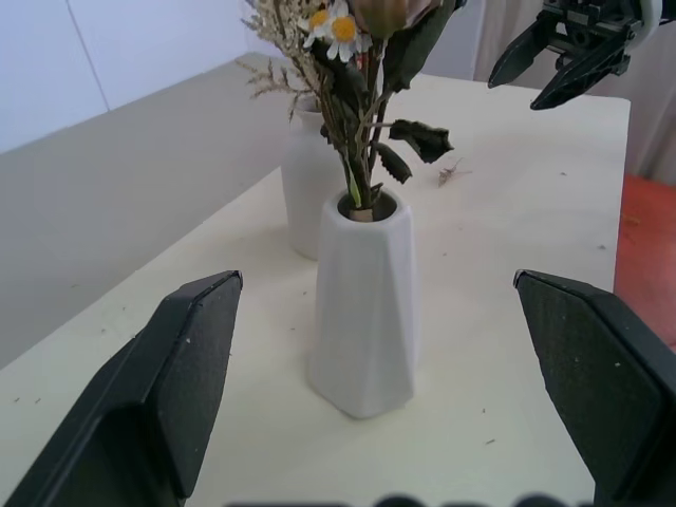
Q1. How much more distant than the surface at [221, 367] is the surface at [371, 119]? A rough figure will do.
A1. 10 centimeters

Q2. How much more distant than the surface at [341, 295] is the surface at [118, 276]? A rough figure will do.
A2. 16 centimeters

Q3. How much more distant than the surface at [342, 119] is the surface at [321, 188]? A rough figure will do.
A3. 15 centimeters

